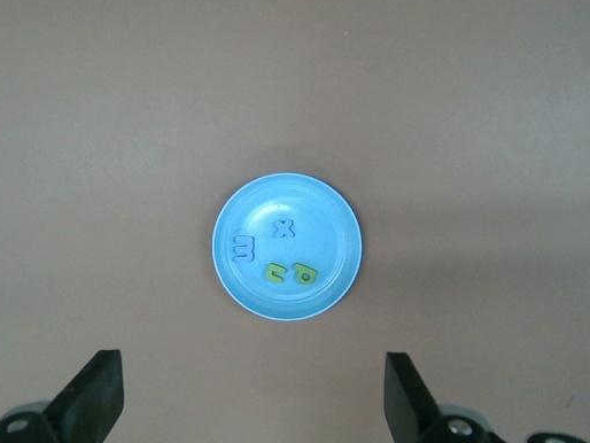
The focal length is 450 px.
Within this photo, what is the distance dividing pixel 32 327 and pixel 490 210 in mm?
669

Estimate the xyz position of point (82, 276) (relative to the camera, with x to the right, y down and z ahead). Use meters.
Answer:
(-0.304, 0.078, 0.625)

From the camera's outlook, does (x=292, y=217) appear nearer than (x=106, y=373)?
No

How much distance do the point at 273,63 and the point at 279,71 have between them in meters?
0.013

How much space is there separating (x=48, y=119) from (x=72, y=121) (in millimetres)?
34

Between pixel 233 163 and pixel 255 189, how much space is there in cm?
4.9

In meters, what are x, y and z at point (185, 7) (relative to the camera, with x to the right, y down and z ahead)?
(-0.149, -0.290, 0.588)

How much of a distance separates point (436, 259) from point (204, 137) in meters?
0.362

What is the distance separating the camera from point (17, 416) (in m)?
0.106

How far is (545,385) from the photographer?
2.098ft

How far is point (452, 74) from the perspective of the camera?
59.8cm

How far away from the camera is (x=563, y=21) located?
592mm

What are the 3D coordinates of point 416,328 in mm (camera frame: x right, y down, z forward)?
(169, 150, 632)

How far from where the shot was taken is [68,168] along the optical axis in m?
0.609

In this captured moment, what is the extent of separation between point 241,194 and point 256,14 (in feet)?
0.801

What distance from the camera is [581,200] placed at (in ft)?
2.018

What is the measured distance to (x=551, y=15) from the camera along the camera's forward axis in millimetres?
591

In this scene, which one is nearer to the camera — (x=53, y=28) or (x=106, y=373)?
(x=106, y=373)

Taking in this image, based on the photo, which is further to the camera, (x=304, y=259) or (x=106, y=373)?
(x=304, y=259)

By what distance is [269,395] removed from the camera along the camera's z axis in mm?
641

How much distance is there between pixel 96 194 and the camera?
2.011ft
